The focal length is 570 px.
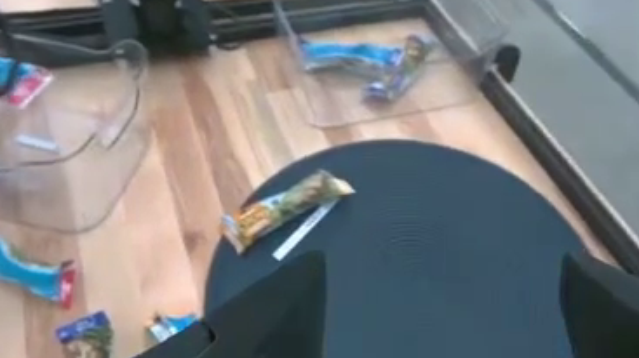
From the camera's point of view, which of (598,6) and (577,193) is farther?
(598,6)

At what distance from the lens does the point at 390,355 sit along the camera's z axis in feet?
1.591

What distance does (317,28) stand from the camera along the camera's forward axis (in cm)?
79.0

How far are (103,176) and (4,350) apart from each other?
185mm

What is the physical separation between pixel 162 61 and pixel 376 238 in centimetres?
36.1

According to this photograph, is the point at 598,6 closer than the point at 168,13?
No

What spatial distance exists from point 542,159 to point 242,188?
1.130 ft

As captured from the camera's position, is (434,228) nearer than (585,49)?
Yes

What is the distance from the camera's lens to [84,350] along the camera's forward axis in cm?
46.4

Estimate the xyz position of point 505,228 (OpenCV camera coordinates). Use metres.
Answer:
(0.197, 0.052, 0.579)

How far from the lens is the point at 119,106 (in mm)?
668

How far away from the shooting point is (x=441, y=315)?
510mm

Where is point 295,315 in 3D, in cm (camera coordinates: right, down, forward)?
(-0.3, 2.0, 8.3)

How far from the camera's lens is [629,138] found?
195.2cm

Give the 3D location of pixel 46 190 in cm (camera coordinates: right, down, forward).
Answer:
(-26.1, 1.1, 58.3)

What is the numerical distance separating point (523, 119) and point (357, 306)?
0.331 meters

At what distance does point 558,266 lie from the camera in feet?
1.803

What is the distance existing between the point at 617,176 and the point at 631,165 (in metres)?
0.095

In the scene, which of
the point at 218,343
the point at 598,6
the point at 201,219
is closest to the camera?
the point at 218,343

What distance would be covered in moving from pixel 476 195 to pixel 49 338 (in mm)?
421

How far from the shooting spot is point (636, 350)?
0.244ft

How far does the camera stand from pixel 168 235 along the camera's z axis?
55.8 cm

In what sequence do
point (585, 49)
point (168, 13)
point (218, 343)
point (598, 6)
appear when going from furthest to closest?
1. point (598, 6)
2. point (585, 49)
3. point (168, 13)
4. point (218, 343)
